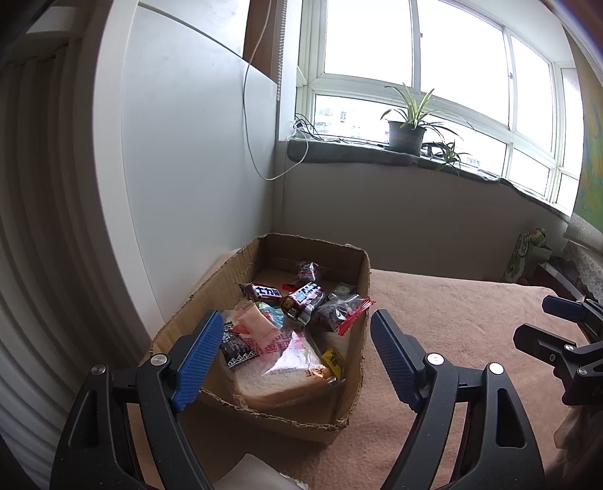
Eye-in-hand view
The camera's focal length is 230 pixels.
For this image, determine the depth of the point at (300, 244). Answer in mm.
356 mm
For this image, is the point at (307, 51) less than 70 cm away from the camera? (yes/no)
no
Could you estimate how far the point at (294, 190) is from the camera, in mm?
785 mm
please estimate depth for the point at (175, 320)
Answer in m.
0.193 m
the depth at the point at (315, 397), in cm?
17.2 cm
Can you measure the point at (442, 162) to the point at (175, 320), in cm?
81.8 cm
